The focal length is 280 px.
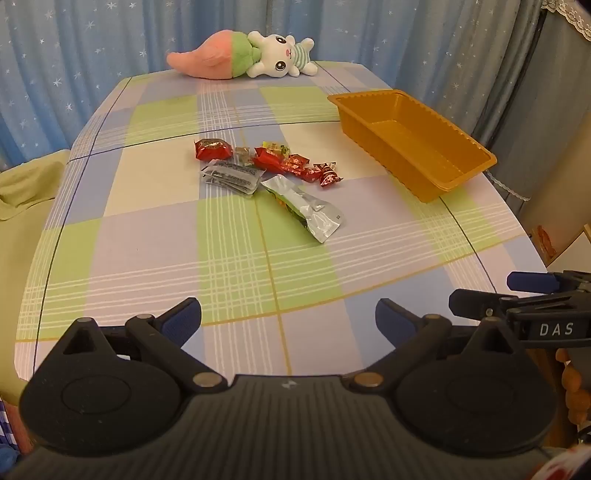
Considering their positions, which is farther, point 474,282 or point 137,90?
point 137,90

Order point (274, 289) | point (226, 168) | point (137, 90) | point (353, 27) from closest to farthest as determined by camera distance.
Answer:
1. point (274, 289)
2. point (226, 168)
3. point (137, 90)
4. point (353, 27)

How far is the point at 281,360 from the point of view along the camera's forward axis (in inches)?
9.47

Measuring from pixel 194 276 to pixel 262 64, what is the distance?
1.831 ft

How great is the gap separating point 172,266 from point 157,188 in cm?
13.9

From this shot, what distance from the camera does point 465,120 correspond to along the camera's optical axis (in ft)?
3.700

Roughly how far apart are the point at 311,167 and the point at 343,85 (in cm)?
37.6

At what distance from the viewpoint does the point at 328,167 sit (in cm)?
38.9

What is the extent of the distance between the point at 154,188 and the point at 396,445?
0.407 m

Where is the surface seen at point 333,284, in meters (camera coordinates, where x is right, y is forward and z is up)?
(0.049, 0.295, -0.055)

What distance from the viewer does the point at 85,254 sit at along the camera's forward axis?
28.8 cm

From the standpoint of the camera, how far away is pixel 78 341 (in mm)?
69

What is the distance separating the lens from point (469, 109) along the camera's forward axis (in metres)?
1.073

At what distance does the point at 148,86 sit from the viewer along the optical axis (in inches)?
23.50

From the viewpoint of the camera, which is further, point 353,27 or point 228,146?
point 353,27

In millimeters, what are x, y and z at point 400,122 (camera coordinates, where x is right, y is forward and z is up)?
(243, 532, 242)

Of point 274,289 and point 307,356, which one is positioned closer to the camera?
point 307,356

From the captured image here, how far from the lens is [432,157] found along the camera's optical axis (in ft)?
1.536

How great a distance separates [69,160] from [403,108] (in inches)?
27.54

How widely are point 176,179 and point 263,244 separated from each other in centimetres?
17.4

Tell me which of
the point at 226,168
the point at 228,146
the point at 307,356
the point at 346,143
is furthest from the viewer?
the point at 346,143

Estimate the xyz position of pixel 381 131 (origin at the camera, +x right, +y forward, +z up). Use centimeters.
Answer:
(18.5, 50.4, 20.5)

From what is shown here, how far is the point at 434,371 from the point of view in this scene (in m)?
0.056
